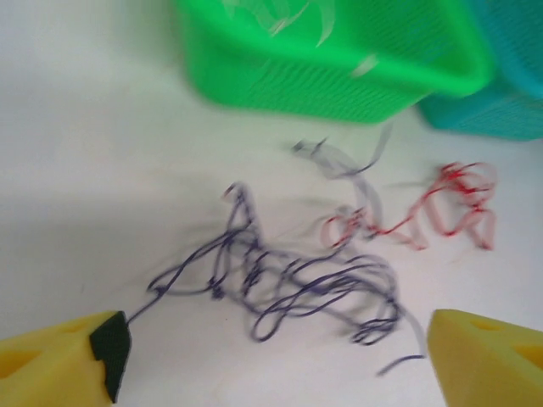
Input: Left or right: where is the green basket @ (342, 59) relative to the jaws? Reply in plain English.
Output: Relative to the end effector, the green basket @ (342, 59) falls on the right.
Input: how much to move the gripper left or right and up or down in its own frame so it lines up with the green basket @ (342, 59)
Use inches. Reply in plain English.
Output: To center the green basket @ (342, 59) on the tool axis, the gripper moves 1.5 inches to the right and 2.5 inches up.
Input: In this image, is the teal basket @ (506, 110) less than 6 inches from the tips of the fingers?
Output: No
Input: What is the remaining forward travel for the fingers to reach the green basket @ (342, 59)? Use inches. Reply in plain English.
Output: The approach-axis offset between the TCP and the green basket @ (342, 59) is 5.3 inches.
